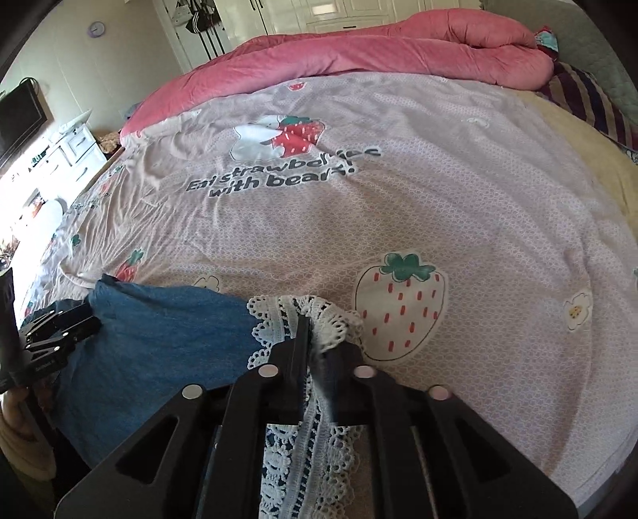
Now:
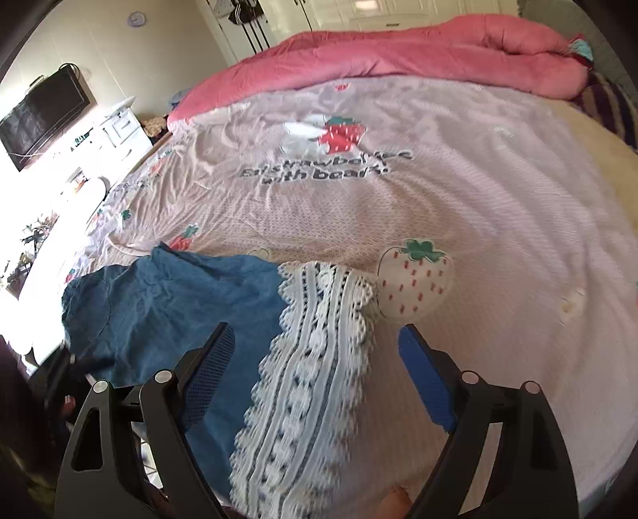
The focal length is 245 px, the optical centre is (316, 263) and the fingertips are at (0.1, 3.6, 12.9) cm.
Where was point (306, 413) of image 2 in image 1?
[285, 478]
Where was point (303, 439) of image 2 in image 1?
[284, 507]
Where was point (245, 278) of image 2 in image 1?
[193, 313]
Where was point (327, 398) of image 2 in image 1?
[309, 460]
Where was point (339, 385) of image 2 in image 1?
[324, 445]
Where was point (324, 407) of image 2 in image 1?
[307, 470]
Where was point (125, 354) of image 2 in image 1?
[81, 403]
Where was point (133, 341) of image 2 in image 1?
[86, 389]
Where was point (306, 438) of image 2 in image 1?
[289, 505]
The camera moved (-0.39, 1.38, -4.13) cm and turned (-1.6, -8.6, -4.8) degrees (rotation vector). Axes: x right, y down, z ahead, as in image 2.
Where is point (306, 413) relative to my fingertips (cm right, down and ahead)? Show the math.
Match in image 1: (285, 478)
Lens distortion: too large to triangulate
Estimated depth ≈ 12.3 cm
Right of the camera ≈ -0.6 cm
Down from the camera ≈ 8.8 cm
Offset = (right, down, depth) − fingertips = (-0.6, 8.8, 12.3) − (0.1, 3.6, 12.9) = (-0.7, 5.2, -0.6) cm
Is that point where the fingertips would close? no
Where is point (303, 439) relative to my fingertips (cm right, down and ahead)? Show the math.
Match in image 1: (284, 507)
Lens distortion: too large to triangulate
Estimated depth ≈ 11.5 cm
Right of the camera ≈ -0.8 cm
Down from the camera ≈ 10.2 cm
Offset = (right, down, depth) − fingertips = (-0.8, 10.2, 11.5) − (0.1, 3.6, 12.9) = (-0.9, 6.6, -1.4) cm
Is that point where the fingertips would close? no
